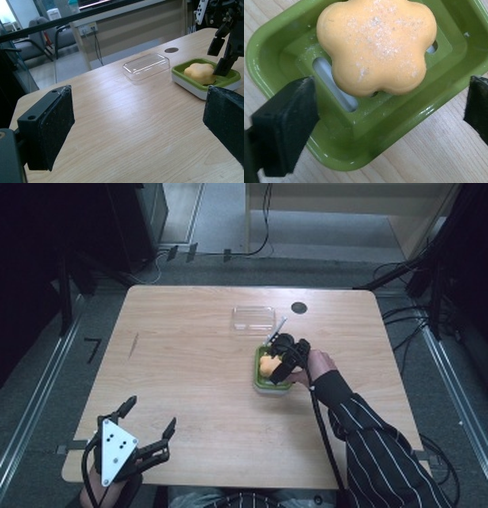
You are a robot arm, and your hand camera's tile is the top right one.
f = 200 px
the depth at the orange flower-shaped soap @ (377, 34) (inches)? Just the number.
3.1
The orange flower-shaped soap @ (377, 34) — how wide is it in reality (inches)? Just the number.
1.8
